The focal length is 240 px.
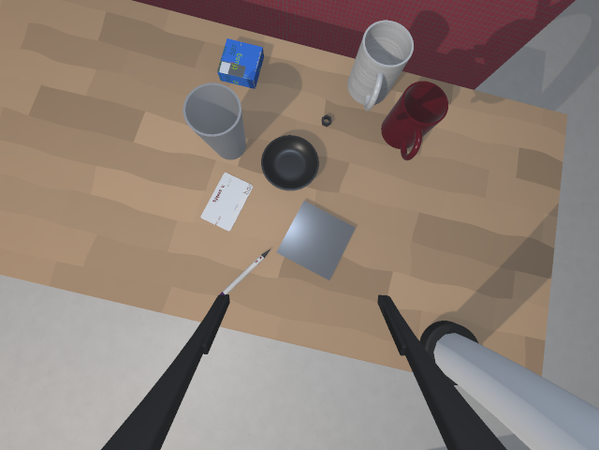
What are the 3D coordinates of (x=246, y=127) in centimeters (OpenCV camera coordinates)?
(-9.2, -16.8, 41.9)

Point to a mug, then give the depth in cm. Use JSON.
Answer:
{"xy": [420, 108], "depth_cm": 40.6}

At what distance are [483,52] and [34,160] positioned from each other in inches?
40.83

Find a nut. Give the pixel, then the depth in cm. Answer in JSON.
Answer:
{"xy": [327, 117], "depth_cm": 42.3}

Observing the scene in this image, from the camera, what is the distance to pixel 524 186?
43.2cm

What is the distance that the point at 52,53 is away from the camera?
0.418 meters

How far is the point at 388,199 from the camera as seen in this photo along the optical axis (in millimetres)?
416

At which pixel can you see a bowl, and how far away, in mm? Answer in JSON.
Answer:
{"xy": [289, 162], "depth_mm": 411}

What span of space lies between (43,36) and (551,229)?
3.113ft

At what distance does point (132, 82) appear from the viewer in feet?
1.375

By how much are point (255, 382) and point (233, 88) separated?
1285 millimetres

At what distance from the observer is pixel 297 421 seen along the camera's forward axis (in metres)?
1.191

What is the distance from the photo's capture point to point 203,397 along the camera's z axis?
1.183 m

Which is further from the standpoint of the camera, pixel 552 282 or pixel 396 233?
pixel 552 282

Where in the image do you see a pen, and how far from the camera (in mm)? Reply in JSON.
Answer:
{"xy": [244, 274], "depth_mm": 381}

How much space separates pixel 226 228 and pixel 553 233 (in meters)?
0.564

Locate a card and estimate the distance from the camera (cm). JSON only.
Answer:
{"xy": [226, 202], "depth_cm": 40.1}

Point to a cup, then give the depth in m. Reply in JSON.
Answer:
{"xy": [215, 118], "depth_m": 0.374}

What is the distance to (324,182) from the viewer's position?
41.4 cm

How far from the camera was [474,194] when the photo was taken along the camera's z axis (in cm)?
42.5

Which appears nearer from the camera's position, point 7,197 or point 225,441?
point 7,197

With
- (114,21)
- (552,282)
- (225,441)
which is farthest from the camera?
(552,282)

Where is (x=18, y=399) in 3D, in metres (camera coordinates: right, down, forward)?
(-1.326, 0.823, 1.142)
